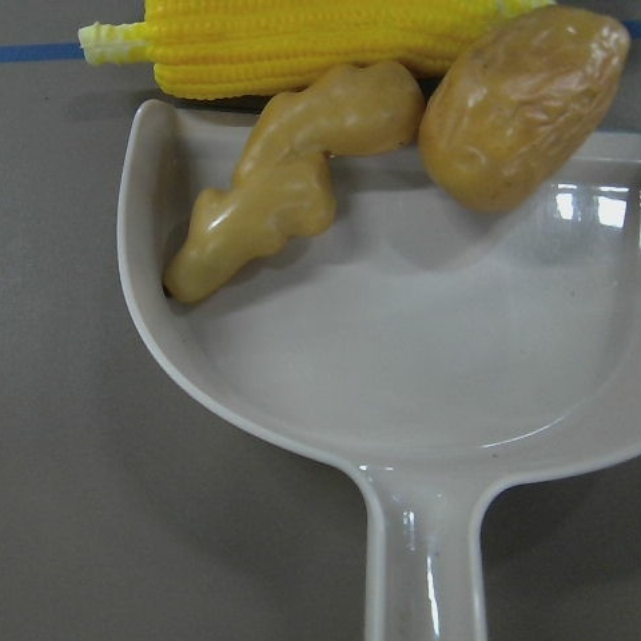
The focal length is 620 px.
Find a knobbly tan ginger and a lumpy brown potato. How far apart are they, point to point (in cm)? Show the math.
Knobbly tan ginger: pixel (361, 110), depth: about 24.0 cm
Lumpy brown potato: pixel (521, 100), depth: about 21.7 cm
Offset across the image: about 5.2 cm
Depth offset = 24.0 - 21.7 = 2.3 cm
Distance = sqrt(offset across the image^2 + depth offset^2) = sqrt(5.2^2 + 2.3^2) = 5.7 cm
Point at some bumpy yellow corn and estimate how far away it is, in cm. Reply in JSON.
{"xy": [208, 47], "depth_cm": 25.9}
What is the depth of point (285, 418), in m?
0.250
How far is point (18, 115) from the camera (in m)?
0.303
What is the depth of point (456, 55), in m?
0.256
